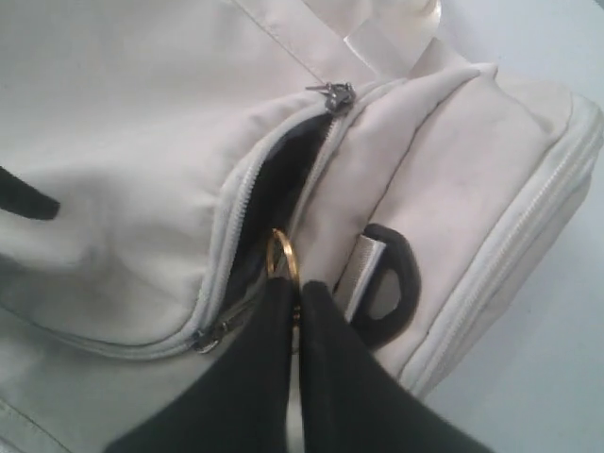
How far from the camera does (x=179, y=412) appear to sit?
66 millimetres

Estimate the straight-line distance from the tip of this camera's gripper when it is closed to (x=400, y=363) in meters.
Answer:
0.057

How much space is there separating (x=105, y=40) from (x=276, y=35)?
0.291 ft

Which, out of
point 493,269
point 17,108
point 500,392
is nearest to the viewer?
point 493,269

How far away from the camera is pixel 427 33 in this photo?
1.167 ft

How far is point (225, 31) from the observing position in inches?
9.91

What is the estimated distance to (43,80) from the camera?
0.230 meters

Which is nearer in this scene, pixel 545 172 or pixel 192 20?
pixel 545 172

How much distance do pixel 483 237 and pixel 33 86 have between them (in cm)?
21.6

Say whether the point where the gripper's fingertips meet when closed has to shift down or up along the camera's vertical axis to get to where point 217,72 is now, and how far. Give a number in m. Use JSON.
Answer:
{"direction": "up", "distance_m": 0.103}

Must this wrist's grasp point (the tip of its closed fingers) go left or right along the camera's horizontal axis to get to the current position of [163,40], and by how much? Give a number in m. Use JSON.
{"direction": "left", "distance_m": 0.072}

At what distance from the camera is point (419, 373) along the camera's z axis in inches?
6.21

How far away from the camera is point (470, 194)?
170 millimetres

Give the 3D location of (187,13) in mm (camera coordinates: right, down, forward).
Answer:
(-61, -103, 251)

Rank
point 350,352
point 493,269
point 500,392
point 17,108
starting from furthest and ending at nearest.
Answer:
1. point 500,392
2. point 17,108
3. point 493,269
4. point 350,352

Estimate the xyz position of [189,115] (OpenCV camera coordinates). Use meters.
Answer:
(-0.057, -0.046, 0.237)

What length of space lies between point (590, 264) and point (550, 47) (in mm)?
190

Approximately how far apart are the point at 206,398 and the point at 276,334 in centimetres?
2.4

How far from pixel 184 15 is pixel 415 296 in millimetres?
190

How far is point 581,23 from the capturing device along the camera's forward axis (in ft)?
1.382

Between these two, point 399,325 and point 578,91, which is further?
point 578,91

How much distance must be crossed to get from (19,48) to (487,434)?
38.7cm

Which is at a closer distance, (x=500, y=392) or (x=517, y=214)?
(x=517, y=214)

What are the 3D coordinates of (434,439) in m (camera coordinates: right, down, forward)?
(0.018, 0.031, 0.062)

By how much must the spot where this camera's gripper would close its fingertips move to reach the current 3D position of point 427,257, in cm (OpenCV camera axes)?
(4.6, -1.4, 4.8)

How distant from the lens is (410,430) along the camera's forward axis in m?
0.064

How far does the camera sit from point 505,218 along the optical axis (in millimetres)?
161
